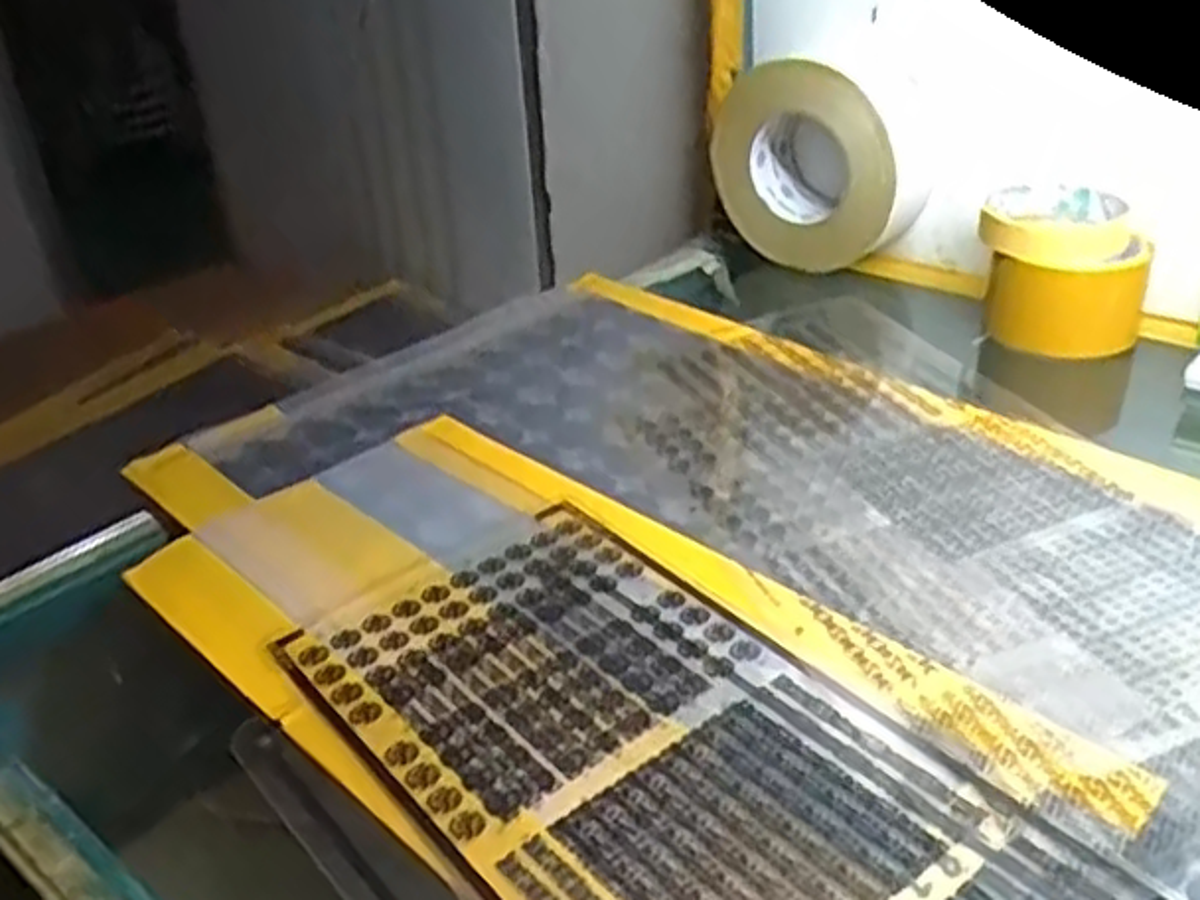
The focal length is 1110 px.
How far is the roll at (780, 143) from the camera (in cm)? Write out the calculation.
Endpoints: (710, 164), (931, 164)
Real span ~ 15.0 cm
Apparent span = 931 - 710 = 221 px
Depth = focal length * real span / apparent span = 1110 * 15.0 / 221 = 75.3 cm
